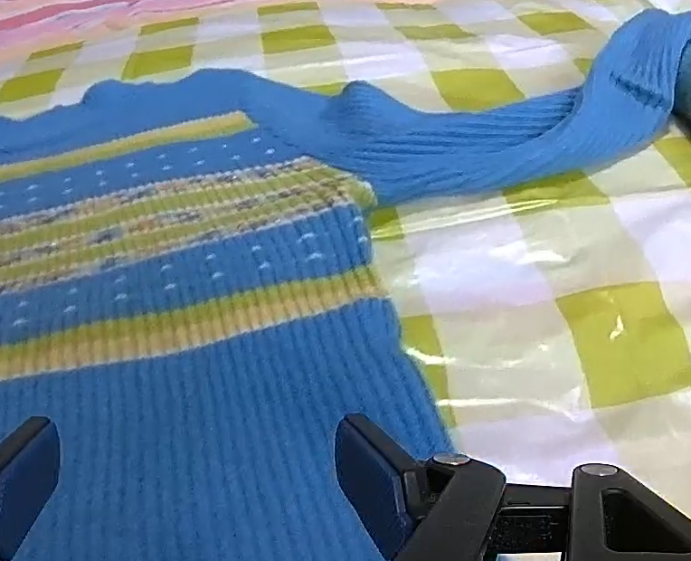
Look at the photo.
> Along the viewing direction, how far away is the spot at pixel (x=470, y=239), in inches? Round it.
12
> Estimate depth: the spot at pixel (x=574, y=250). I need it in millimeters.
303
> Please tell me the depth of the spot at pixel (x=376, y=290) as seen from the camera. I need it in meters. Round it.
0.28
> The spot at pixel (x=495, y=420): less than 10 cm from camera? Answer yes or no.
No.
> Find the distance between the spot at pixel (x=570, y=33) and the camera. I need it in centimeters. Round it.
50
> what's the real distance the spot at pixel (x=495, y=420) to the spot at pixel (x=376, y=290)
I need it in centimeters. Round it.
7
